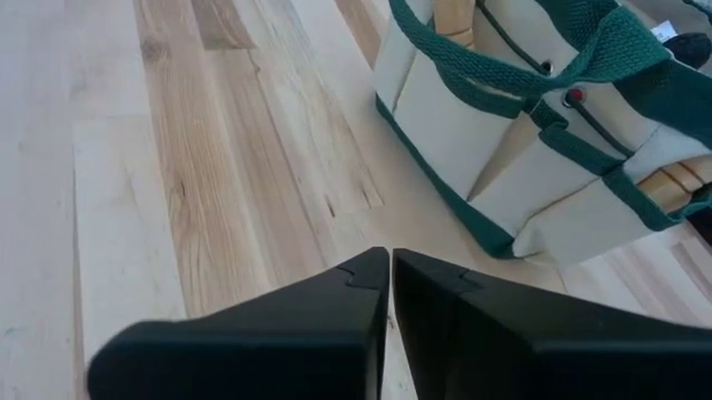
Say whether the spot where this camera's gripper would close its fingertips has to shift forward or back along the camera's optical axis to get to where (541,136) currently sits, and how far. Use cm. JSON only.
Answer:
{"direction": "forward", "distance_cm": 6.9}

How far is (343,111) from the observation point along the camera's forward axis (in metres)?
0.283

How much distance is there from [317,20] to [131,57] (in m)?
0.160

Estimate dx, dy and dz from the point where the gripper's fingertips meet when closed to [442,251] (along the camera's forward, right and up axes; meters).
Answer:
(0.132, 0.046, -0.015)

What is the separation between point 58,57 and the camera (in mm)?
244

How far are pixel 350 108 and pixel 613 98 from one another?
0.585 feet

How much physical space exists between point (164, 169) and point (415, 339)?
20.0cm

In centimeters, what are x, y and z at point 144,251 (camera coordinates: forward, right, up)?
(19.5, -11.5, -2.7)

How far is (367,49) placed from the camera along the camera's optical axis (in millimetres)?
331

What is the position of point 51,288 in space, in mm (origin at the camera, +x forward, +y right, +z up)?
(176, -149, -42)

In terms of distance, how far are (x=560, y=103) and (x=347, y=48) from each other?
0.209m

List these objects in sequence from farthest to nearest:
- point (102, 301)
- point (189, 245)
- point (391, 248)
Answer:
point (391, 248), point (189, 245), point (102, 301)

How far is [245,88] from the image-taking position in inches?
10.68

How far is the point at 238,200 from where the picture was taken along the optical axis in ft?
0.733

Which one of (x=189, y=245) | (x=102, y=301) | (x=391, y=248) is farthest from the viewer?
(x=391, y=248)

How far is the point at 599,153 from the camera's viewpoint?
0.550 ft

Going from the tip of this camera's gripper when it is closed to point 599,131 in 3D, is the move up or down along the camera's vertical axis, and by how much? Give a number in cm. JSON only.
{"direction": "up", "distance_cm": 5.0}

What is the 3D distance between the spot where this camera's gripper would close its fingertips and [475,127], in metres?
0.125

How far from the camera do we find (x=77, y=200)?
19.9 centimetres

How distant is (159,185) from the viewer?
8.51 inches

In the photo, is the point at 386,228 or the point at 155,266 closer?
the point at 155,266

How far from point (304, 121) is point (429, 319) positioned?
22.2 cm

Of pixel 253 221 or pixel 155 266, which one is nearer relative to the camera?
pixel 155 266

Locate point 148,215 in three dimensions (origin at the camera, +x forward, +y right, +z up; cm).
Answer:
(20.5, -11.8, -0.8)

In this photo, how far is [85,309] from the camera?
174 mm

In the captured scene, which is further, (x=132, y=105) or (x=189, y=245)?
(x=132, y=105)

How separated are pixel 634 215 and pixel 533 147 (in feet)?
0.186
